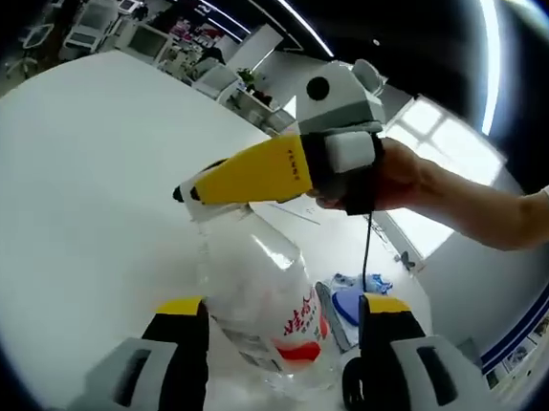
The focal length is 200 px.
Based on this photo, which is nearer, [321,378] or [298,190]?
[298,190]

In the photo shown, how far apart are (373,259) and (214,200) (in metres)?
0.721

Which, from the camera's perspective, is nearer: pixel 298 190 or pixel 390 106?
pixel 298 190

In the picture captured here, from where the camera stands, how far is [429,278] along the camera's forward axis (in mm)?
1642

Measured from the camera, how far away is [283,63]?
4852mm

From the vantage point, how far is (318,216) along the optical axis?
1.774 feet

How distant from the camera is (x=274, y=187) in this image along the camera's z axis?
7.9cm

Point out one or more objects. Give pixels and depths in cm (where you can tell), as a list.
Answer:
- bottle (263, 308): 7.6 cm
- bench (77, 201)

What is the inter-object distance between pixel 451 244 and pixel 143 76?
108.23 inches

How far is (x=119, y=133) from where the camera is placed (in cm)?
19.8

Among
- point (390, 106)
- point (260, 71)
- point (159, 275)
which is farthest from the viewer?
point (260, 71)

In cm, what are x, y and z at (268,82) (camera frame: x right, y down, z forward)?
(-21.3, -351.3, 499.3)

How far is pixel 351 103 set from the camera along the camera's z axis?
133 mm

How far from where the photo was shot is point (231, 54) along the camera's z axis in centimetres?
430.3

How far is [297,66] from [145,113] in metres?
5.455

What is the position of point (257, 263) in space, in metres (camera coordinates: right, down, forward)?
(-0.007, 0.023, 0.076)

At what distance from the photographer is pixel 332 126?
15.9 cm

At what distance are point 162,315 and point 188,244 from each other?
10.7 centimetres
